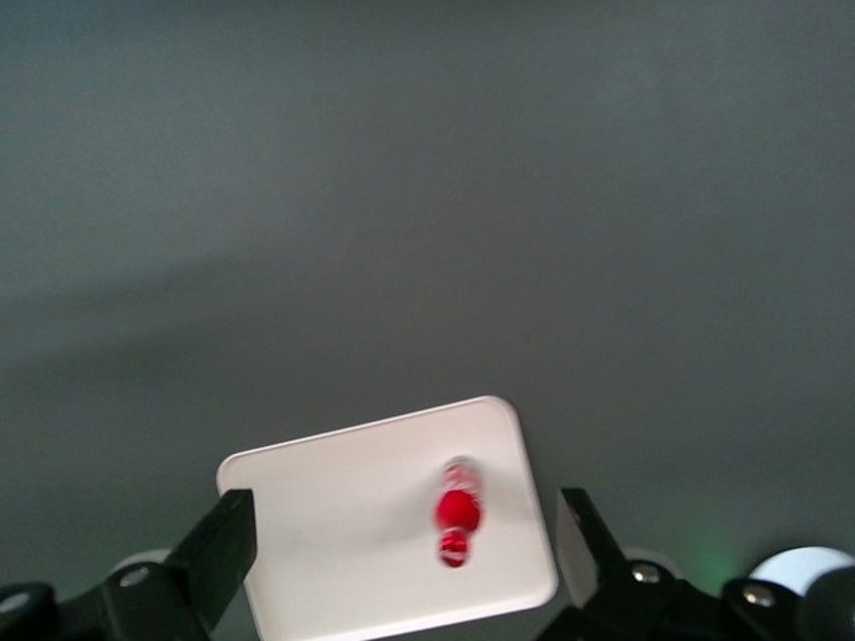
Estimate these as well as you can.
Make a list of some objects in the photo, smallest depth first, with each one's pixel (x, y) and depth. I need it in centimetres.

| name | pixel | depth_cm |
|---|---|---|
| red plastic bottle | [457, 513] | 51.2 |
| white rectangular tray | [346, 536] | 64.7 |

